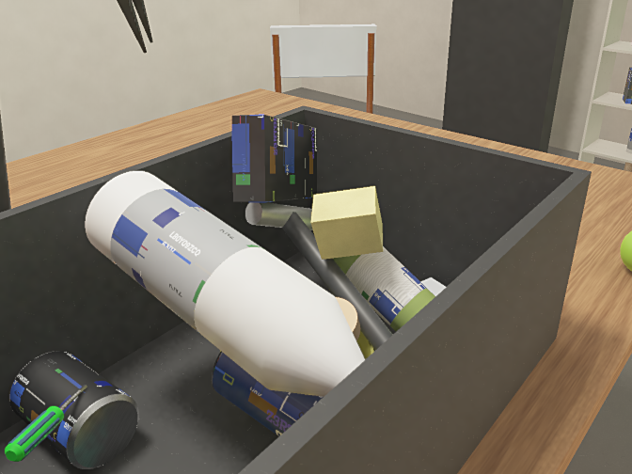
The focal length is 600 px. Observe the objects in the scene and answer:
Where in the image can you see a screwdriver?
[38,430]

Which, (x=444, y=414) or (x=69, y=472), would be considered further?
(x=69, y=472)

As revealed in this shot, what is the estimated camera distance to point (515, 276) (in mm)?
523

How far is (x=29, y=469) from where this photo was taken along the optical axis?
1.892 ft

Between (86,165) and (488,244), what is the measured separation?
88.1 cm

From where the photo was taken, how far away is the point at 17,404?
1.925 feet

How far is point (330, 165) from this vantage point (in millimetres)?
844

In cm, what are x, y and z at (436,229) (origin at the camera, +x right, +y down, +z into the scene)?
(15.5, -0.9, 76.8)

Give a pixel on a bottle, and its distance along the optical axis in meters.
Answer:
(224, 285), 0.468 meters

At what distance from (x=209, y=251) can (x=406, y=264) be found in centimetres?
39.6

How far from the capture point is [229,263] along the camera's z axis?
18.82 inches

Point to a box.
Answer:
[273,159]

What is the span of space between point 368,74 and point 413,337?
7.228 feet

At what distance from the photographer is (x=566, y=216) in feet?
1.966

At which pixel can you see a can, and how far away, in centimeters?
[86,418], 54.0 centimeters

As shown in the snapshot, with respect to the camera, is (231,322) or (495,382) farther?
(495,382)

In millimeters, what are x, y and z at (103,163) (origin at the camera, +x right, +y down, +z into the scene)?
(-441, -154, 1273)

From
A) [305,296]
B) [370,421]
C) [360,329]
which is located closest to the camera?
[370,421]

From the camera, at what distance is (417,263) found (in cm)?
81.1

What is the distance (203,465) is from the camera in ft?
1.886

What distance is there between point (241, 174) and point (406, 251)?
285 millimetres
